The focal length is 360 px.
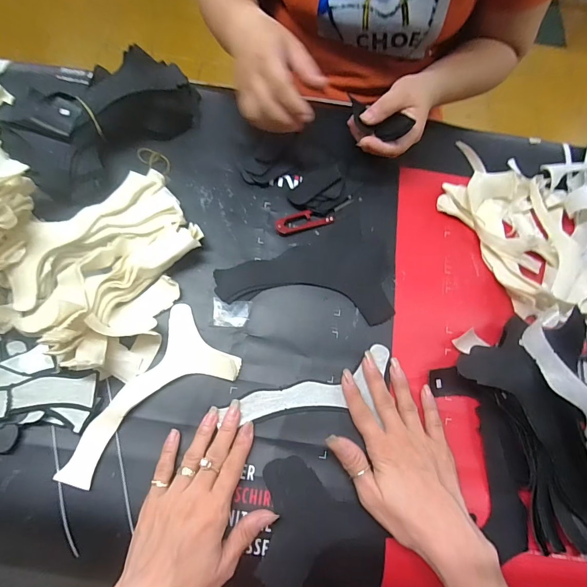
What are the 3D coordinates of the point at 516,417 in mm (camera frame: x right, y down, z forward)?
(213, 118, 348)

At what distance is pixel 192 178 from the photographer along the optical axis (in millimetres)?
426

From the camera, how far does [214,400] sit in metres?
0.354

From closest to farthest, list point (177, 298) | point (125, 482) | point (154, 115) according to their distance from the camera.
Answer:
point (125, 482) → point (177, 298) → point (154, 115)

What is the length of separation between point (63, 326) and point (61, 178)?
0.180m

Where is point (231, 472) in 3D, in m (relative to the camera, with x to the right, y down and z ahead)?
(-0.054, 0.157, 0.317)

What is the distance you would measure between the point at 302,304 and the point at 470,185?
245 millimetres

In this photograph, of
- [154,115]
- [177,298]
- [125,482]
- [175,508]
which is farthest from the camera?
[154,115]

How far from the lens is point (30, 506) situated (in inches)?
12.25

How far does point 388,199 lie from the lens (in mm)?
446

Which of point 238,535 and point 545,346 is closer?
point 238,535

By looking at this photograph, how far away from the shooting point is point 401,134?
0.389 m

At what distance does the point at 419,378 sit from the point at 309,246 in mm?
183

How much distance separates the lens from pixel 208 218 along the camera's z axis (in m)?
0.411

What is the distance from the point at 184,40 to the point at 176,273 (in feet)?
5.324

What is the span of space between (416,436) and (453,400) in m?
0.068

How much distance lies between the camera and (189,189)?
1.378 feet

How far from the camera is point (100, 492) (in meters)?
0.321

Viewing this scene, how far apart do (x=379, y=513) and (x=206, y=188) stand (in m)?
0.372

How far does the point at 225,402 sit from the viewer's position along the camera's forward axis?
35.3 centimetres

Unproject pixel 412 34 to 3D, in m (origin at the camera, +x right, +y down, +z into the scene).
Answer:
(0.146, -0.319, 0.444)

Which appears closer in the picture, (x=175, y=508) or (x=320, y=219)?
(x=175, y=508)

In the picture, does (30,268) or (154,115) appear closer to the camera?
(30,268)
